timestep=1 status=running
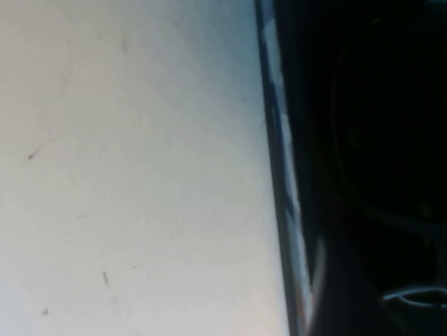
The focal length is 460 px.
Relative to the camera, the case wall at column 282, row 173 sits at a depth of 15 cm.
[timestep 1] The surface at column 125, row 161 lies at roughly 15 cm from the camera.
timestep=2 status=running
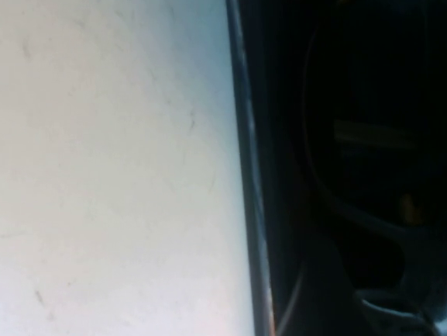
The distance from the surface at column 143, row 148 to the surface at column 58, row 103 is 3 cm.
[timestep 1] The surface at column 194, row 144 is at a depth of 15 cm.
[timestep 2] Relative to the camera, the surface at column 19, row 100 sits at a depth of 13 cm.
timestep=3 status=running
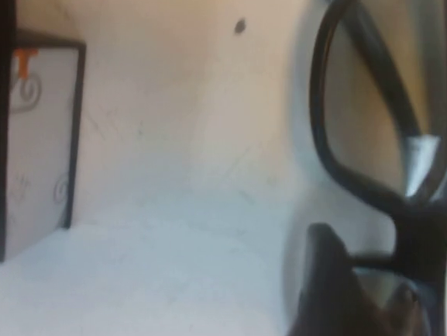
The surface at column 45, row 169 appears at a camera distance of 15 cm.
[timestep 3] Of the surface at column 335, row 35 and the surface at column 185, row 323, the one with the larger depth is the surface at column 185, row 323.
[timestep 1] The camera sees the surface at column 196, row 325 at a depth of 16 cm.
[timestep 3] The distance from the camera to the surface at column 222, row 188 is 15 cm.
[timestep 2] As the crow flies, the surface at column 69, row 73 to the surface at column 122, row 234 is 5 cm.
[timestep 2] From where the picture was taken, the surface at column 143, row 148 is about 13 cm away.
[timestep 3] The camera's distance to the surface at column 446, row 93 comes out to 13 cm.
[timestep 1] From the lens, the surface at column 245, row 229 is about 15 cm away.
